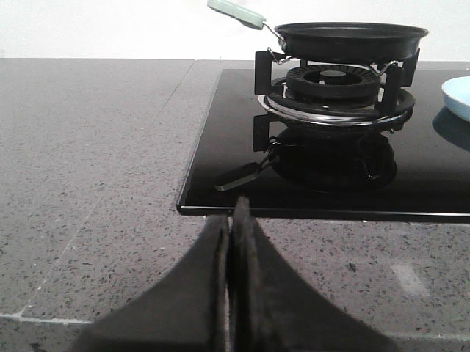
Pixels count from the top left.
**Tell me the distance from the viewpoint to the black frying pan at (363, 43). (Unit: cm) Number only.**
34.0

